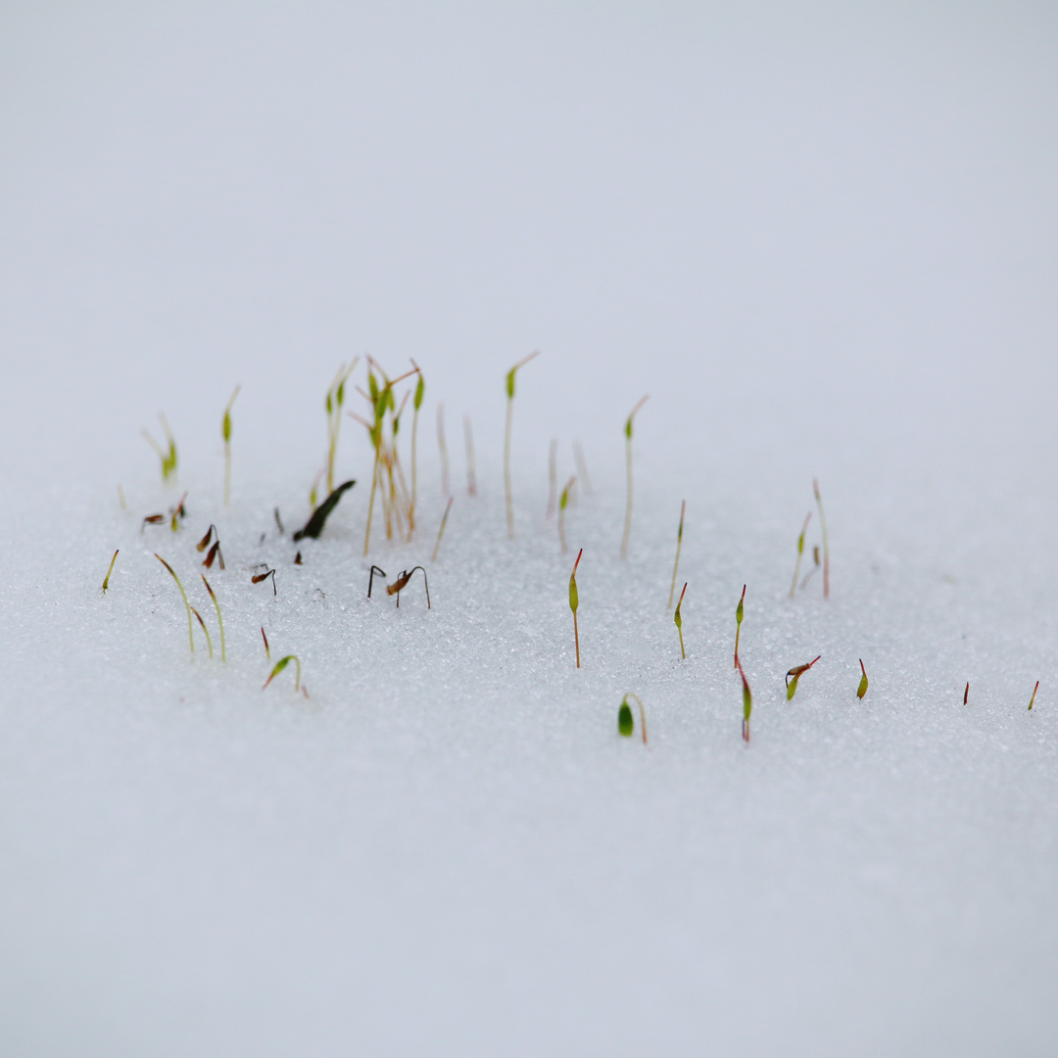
What's the camera depth reading for the bent stem at pixel 630,476?
=> 5.1 inches.
